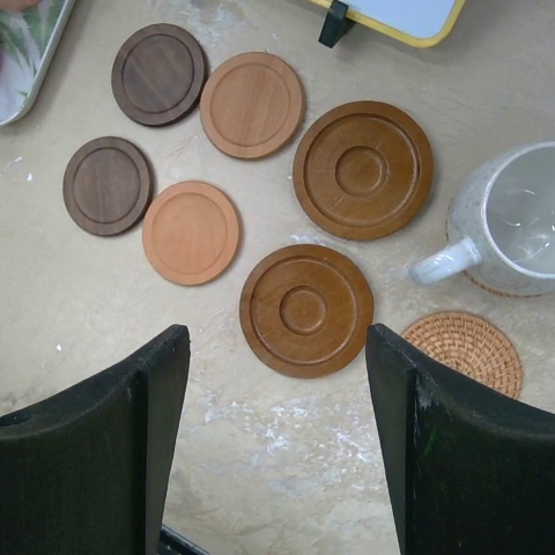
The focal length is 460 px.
Operator: Determine how far the end effector tips are from the white cup seen at <550, 214>.
Robot: Around 26.8 centimetres to the white cup seen at <550, 214>.
Operator: is the bare rattan coaster seen at <471, 349> left of the jaws
Yes or no?
Robot: no
Operator: I need to know whether the ringed coaster seen at <305, 310> is less than 13 centimetres from the hand's fingertips. Yes or no?
Robot: no
Operator: Going 4.7 centimetres along the direction the fingers point: short of the bare rattan coaster seen at <471, 349> still? Yes or no?
Robot: yes
